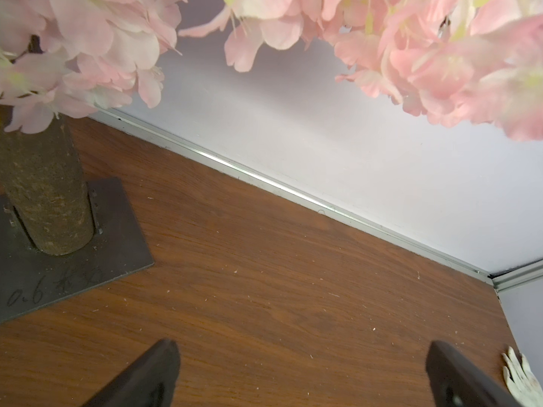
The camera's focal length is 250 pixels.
### What's the distance from my viewpoint to the dark square metal plate at 27,279? Roughly is fine.
27 centimeters.

### does the gripper need to shift right to line up with the dark square metal plate at 27,279
True or false?
False.

